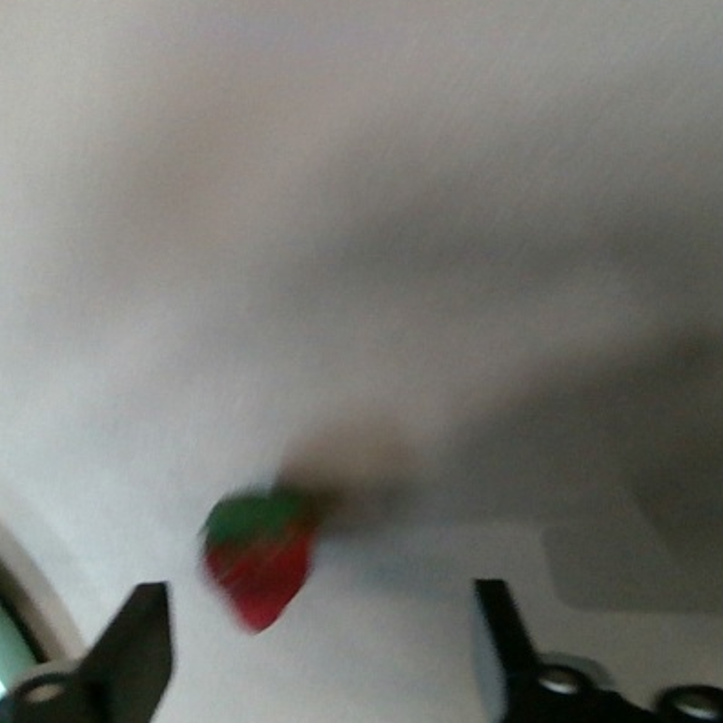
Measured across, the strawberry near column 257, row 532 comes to 1.3 inches.
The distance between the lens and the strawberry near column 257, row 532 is 7.5 inches.
